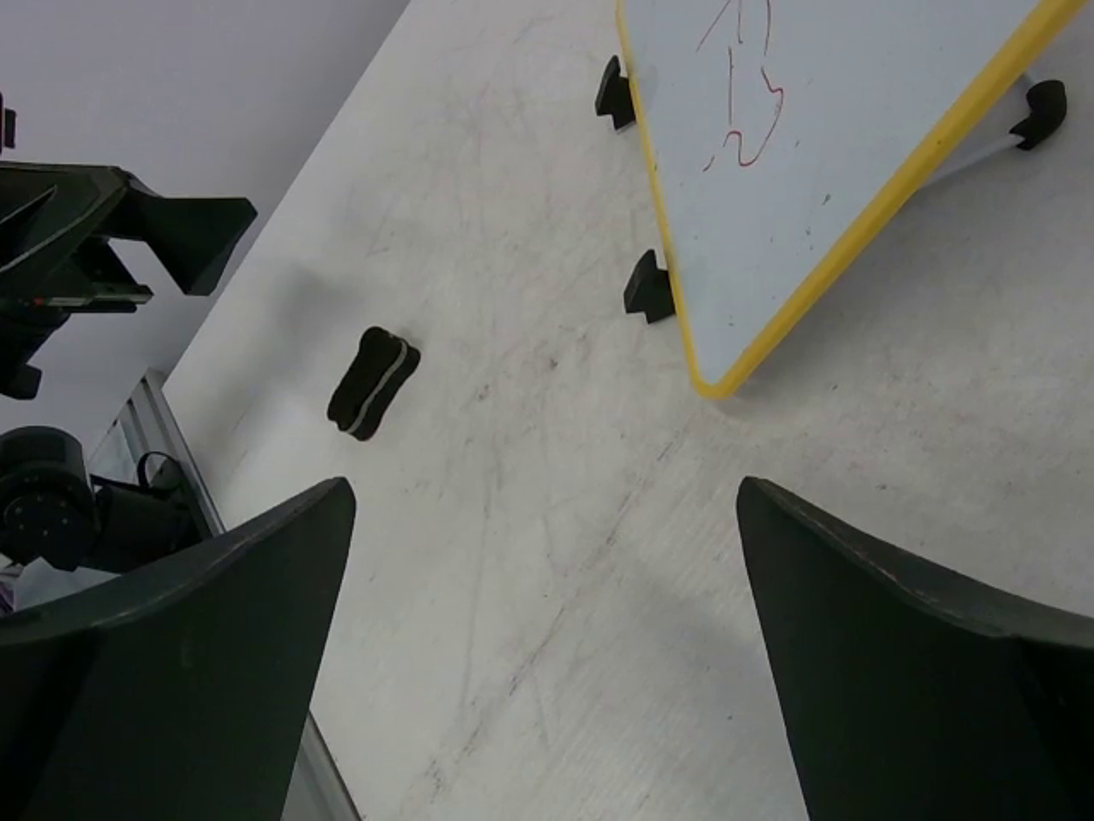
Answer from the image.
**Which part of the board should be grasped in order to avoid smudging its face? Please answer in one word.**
Edge

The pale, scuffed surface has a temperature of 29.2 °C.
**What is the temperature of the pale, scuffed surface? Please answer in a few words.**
It is 29.2 °C.

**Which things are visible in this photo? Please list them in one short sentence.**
The photo shows a white board with a yellow border, a small black block with a grey stripe, dark gripper parts and a pale, scuffed surface.

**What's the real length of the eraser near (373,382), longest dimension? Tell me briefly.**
Approximately 71mm.

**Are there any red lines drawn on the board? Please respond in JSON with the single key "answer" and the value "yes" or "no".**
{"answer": "yes"}

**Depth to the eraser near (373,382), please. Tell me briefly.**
Looks like 429mm.

